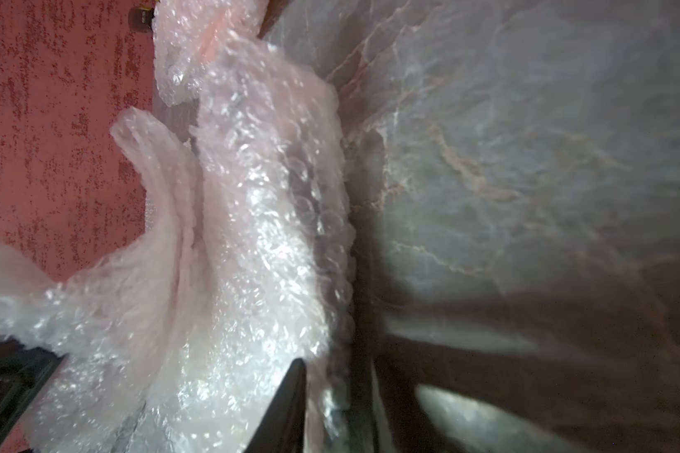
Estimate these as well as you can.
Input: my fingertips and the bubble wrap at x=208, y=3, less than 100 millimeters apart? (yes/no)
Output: no
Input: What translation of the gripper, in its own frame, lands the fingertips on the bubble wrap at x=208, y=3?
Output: 65 millimeters left / 115 millimeters up / 107 millimeters forward
